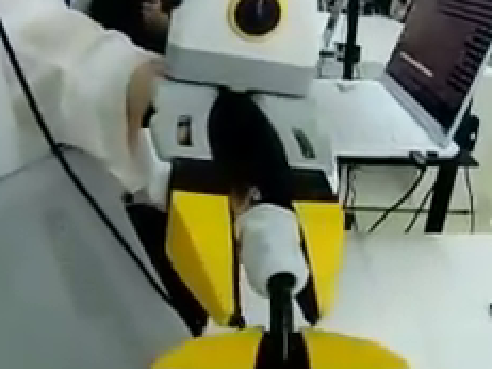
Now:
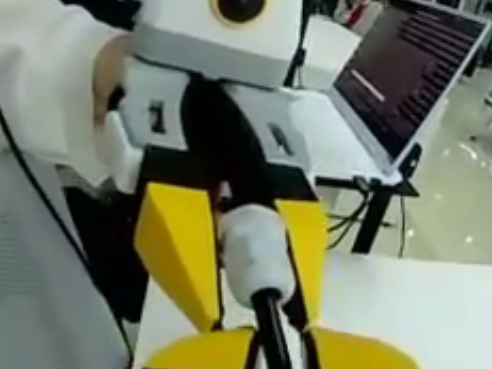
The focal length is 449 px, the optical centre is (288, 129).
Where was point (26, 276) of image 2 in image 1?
[84, 268]
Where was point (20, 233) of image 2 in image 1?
[75, 228]
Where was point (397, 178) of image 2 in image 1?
[454, 149]
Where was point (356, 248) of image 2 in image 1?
[428, 228]
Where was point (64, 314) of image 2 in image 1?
[126, 306]
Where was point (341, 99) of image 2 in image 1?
[393, 82]
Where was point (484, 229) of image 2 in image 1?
out of view
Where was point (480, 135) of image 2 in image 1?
out of view
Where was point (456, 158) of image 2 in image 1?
out of view
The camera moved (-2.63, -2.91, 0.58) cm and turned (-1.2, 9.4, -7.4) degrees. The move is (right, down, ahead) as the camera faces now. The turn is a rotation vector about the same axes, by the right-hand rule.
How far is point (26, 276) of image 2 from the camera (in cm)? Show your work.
Same point in image 1: (84, 268)
Lens distortion: too large to triangulate
Estimated depth ~ 26.8 cm
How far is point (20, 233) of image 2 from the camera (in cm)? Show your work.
Same point in image 1: (75, 228)
Lens distortion: too large to triangulate
Estimated depth ~ 27.1 cm
